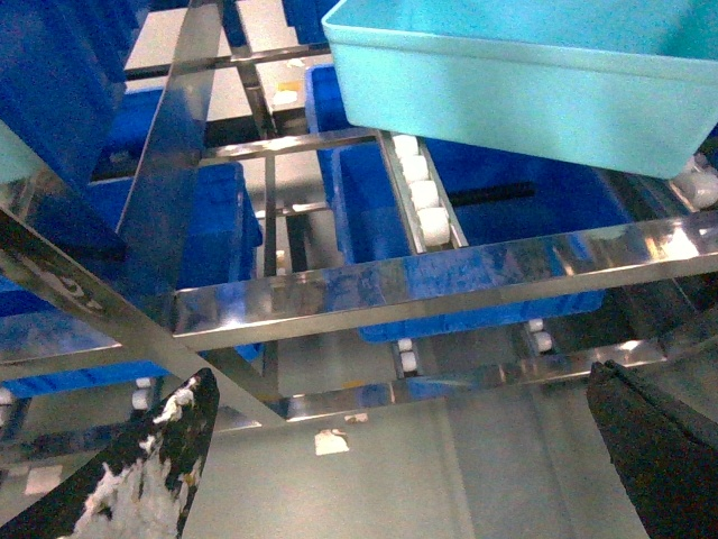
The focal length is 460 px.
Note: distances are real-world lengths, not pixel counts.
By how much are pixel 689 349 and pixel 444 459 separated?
0.436 meters

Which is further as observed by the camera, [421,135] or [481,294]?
[421,135]

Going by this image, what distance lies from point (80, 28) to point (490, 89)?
1.351 ft

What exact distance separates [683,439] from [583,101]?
34.8 centimetres

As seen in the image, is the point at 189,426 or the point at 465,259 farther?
the point at 465,259

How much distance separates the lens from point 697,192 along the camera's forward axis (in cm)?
35.3

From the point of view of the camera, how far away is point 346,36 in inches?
15.18

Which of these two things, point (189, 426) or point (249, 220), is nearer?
point (189, 426)

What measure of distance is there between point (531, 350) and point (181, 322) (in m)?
0.634

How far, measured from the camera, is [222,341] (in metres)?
0.327

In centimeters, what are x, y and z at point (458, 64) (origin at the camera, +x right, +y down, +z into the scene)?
(7.3, -17.4, 37.1)

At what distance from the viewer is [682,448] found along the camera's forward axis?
76mm

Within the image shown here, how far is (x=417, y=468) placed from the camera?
80.8 cm

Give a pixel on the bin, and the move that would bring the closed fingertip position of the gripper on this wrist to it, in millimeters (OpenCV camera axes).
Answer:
(527, 90), offset (119, -174, 267)

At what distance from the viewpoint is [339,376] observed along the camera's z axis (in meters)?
0.899

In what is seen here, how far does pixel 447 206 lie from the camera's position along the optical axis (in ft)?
1.270

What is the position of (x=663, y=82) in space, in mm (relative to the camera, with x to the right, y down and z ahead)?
(213, -141, 327)

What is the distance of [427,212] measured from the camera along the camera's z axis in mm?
382
